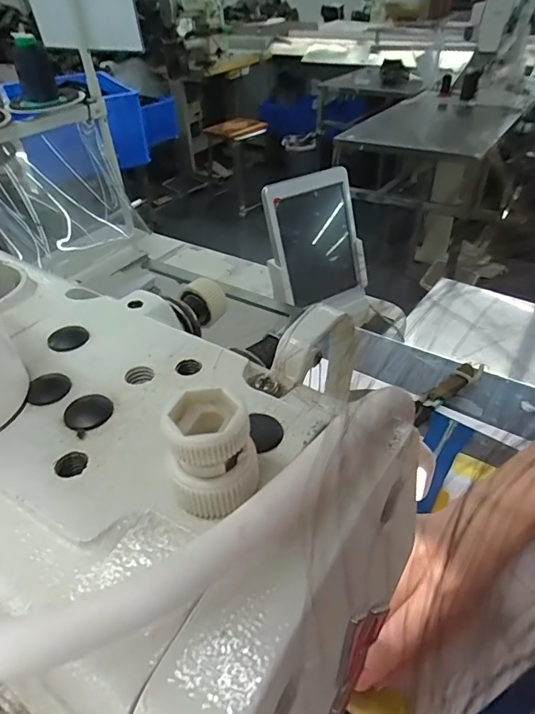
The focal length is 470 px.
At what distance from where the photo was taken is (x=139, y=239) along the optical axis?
3.277ft

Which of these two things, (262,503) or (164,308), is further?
(164,308)

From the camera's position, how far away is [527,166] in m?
2.369

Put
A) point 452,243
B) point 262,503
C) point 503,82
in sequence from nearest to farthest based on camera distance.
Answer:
point 262,503, point 503,82, point 452,243

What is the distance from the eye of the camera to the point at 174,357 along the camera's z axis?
13.8 cm

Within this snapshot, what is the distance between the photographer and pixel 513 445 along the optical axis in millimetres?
442

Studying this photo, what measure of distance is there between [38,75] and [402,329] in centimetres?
70.8

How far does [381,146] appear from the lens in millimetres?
1604

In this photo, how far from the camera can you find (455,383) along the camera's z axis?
18.88 inches

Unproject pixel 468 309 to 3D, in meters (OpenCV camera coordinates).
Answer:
(0.439, -0.104, 1.018)

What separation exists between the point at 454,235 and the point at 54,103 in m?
2.081

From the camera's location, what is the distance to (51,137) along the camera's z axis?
2.673 feet

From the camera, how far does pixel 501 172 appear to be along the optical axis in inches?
90.66

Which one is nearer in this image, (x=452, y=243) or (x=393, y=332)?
(x=393, y=332)

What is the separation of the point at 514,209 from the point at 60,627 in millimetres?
2930

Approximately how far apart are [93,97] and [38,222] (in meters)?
0.243

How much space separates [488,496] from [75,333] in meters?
0.325

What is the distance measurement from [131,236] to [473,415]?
2.609 ft

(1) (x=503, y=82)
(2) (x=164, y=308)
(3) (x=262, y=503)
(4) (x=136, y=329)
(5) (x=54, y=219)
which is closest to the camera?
(3) (x=262, y=503)

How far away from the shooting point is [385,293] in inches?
102.52

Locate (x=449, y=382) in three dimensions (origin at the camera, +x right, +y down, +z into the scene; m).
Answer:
(0.188, 0.026, 0.480)

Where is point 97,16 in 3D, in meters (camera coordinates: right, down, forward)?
(-0.279, -0.559, 0.765)
